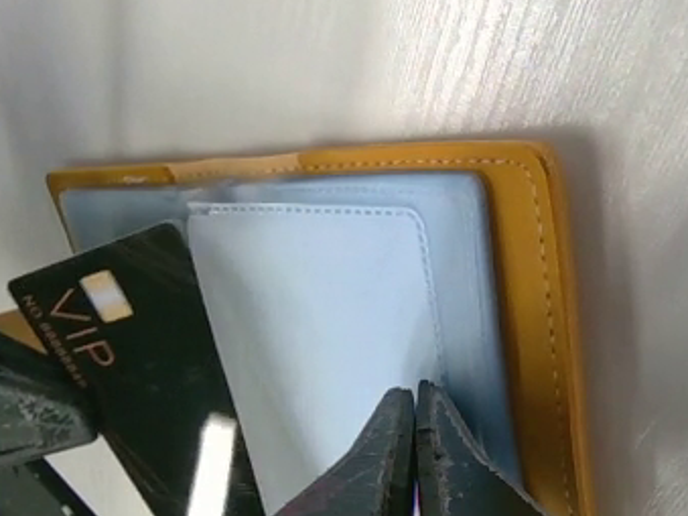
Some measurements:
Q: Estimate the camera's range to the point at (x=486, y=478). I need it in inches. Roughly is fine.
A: 4 inches
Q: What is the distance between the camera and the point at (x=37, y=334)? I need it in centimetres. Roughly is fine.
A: 19 centimetres
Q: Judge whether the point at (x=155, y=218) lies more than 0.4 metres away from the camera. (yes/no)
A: no
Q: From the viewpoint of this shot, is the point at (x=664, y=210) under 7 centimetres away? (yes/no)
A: no
